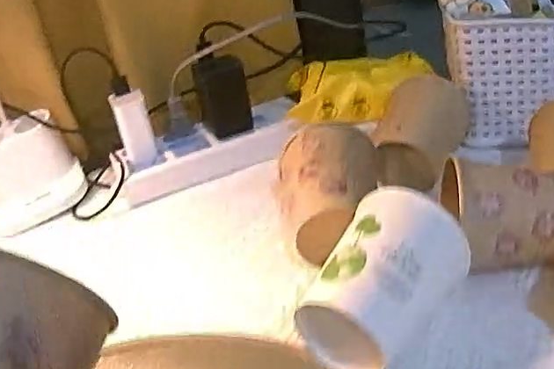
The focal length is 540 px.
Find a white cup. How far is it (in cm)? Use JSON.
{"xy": [403, 252], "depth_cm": 25.5}
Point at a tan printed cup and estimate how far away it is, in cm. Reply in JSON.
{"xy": [520, 216], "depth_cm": 27.6}
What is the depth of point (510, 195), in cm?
27.7
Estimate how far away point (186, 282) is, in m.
0.368
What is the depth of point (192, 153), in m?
0.464
